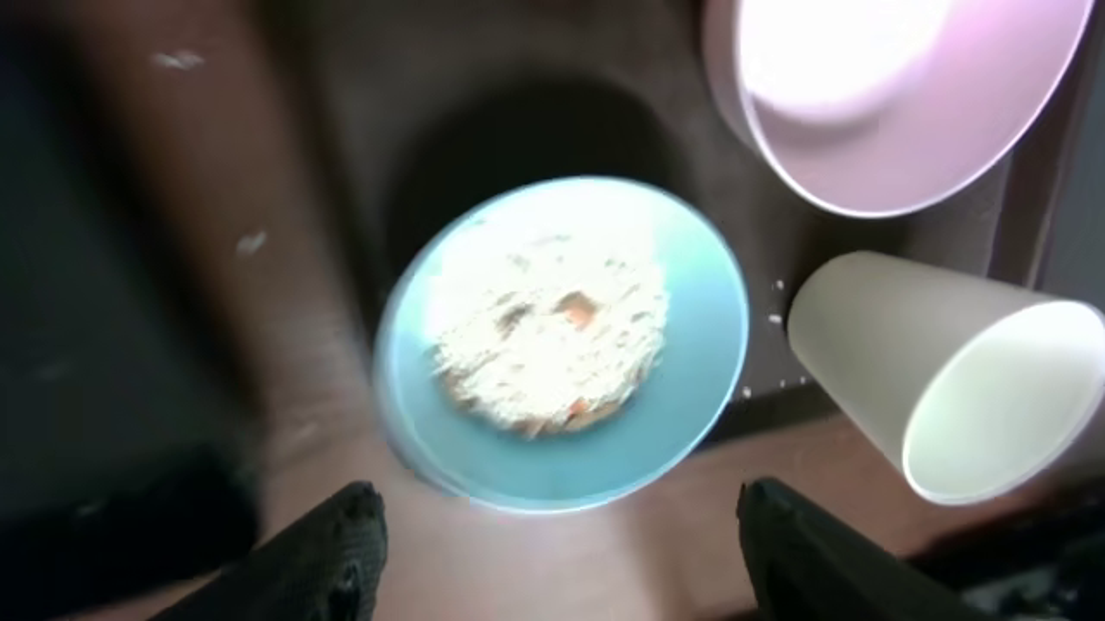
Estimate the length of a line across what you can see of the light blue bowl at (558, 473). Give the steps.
Actual size ≈ 12.5 cm
Edge pixels: (377, 345), (746, 345)
Apparent size = 746 - 377 = 369 px
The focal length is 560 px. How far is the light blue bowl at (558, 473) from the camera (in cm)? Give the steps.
Depth = focal length · actual size / apparent size = 560 · 12.5 / 369 = 19.0 cm
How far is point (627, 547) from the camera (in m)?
0.28
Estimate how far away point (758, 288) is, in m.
0.24
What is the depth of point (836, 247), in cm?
23.9
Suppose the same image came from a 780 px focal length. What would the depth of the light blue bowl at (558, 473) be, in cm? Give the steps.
Depth = focal length · actual size / apparent size = 780 · 12.5 / 369 = 26.4 cm
